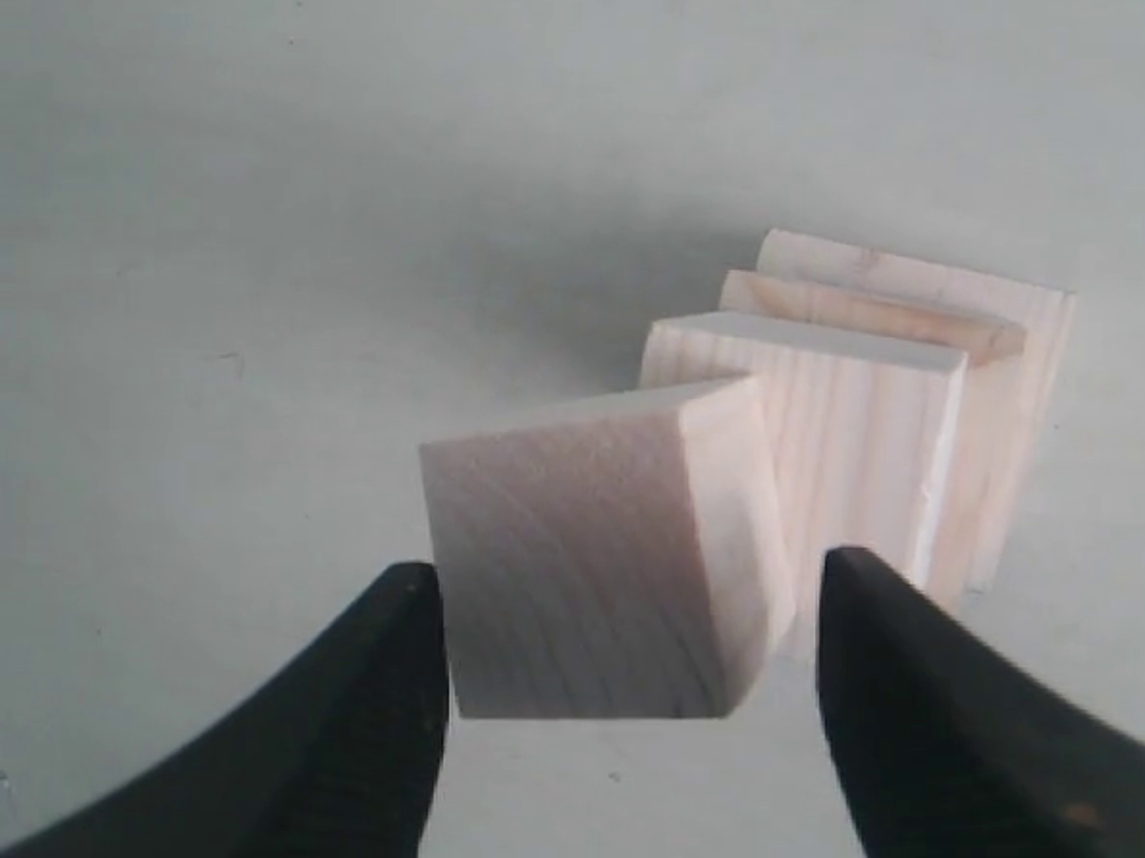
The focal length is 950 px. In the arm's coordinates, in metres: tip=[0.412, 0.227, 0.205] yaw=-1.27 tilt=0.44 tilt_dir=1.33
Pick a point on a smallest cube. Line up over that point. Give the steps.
Smallest cube: at (606, 529)
Going straight down, the gripper lands at: (625, 629)
Gap right in the image ≈ -0.002 m
Gap up in the image ≈ 0.012 m
Image right, in the arm's axes = (cos(yaw), sin(yaw)) = (cos(-1.27), sin(-1.27)) = (0.296, -0.955)
Image up, in the arm's axes = (-sin(yaw), cos(yaw)) = (0.955, 0.296)
Move = gap right × image right + gap up × image up = -0.002 × (0.296, -0.955) + 0.012 × (0.955, 0.296) = (0.011, 0.005) m
New position = tip + move = (0.412, 0.227) + (0.011, 0.005) = (0.423, 0.232) m
Distance to move = √(0.011² + 0.005²) = 0.012 m
Lined up before moving (within 0.02 m)? 0.012 < 0.02, so yes
